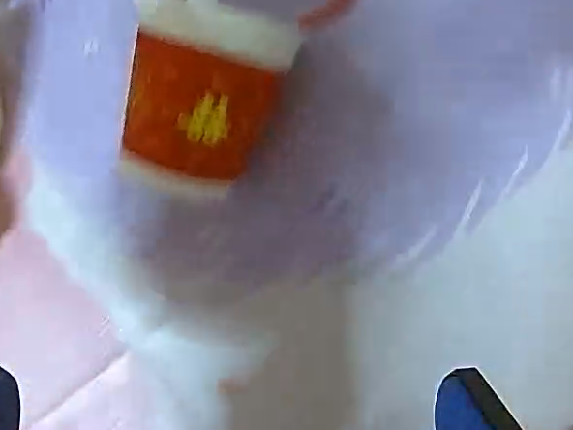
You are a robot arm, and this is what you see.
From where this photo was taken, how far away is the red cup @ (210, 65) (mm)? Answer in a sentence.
Its depth is about 213 millimeters.
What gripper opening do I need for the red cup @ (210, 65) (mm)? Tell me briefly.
The red cup @ (210, 65): about 57 millimeters.
